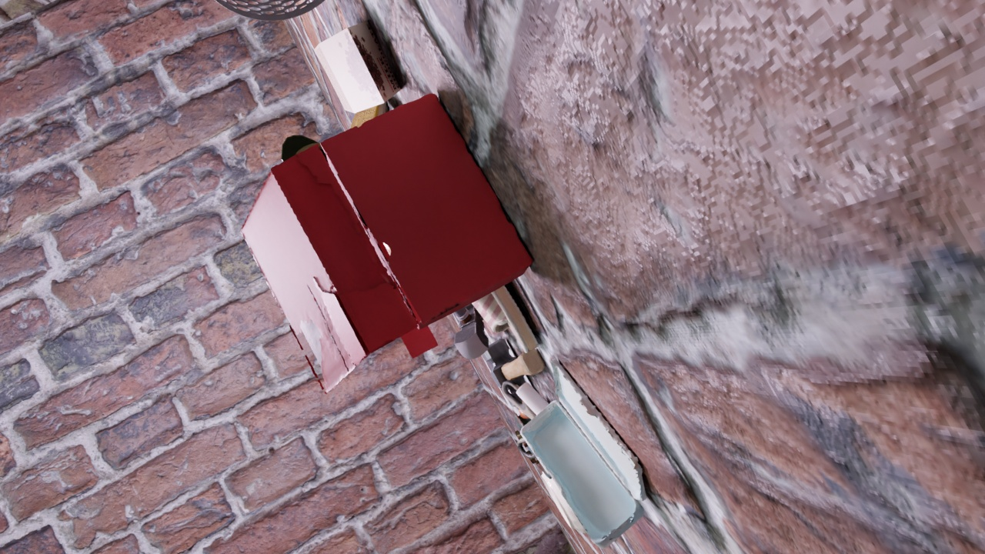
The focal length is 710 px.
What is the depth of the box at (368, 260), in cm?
72.2
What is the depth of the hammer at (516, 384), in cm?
113.2
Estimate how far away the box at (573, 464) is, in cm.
81.0
